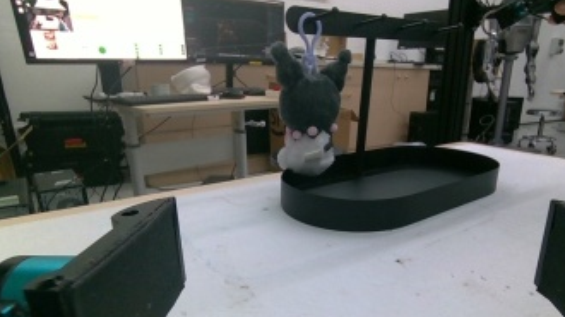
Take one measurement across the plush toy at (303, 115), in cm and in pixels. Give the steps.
Physical size ≈ 10.2 cm
Opposite edges: (298, 171), (309, 69)
Apparent size = √((309 - 298)² + (171 - 69)²) = 103 px
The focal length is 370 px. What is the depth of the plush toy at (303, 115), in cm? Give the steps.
Depth = focal length × physical size / apparent size = 370 × 10.2 / 103 = 36.6 cm
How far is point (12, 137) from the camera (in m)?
2.178
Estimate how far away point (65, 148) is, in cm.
226.3
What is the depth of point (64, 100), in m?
2.557
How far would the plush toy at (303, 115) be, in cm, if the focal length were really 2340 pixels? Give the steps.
Depth = focal length × physical size / apparent size = 2340 × 10.2 / 103 = 231.7 cm
